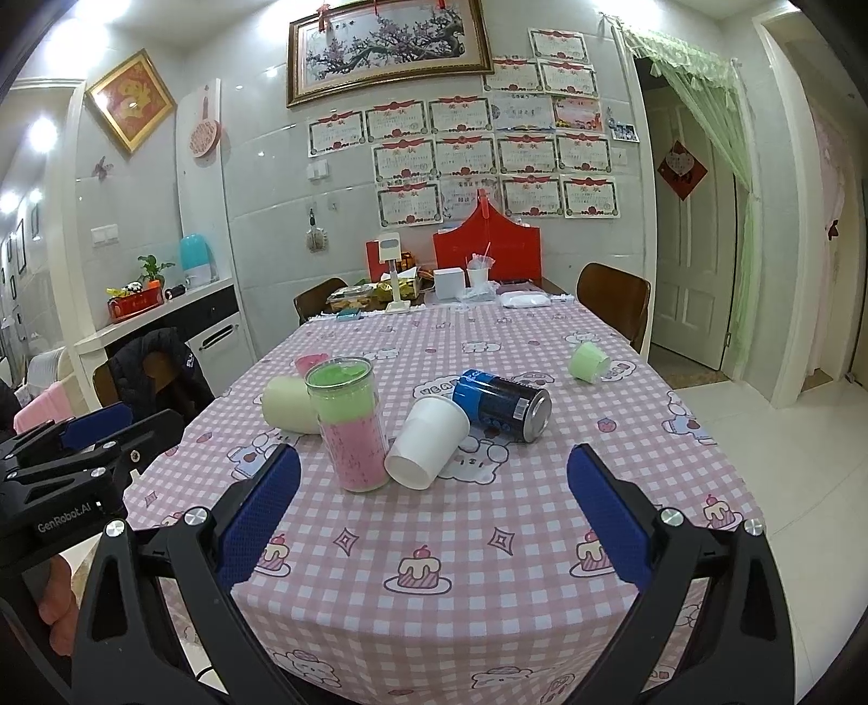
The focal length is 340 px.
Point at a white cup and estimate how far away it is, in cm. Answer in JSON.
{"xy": [429, 442], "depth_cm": 32.8}
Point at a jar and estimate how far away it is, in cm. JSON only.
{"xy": [350, 423], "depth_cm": 30.1}
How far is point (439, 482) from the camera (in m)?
0.341
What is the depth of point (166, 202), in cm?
126.8
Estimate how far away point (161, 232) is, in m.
1.264
